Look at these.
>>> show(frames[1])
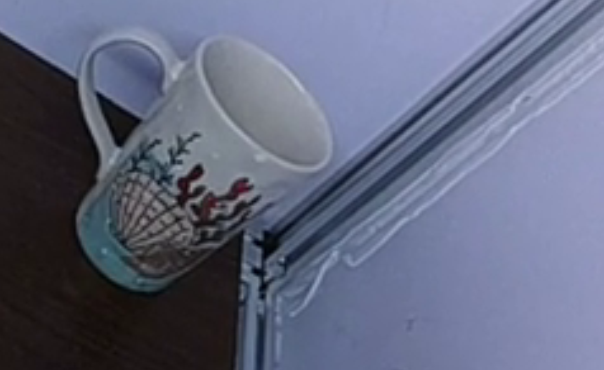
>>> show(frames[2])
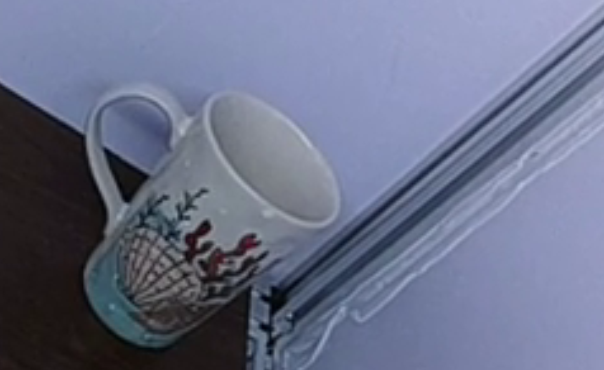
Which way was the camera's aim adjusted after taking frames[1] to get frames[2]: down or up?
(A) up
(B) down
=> A
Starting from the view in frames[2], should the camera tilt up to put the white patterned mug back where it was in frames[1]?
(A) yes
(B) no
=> B
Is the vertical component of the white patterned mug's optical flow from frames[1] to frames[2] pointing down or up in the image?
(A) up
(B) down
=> B
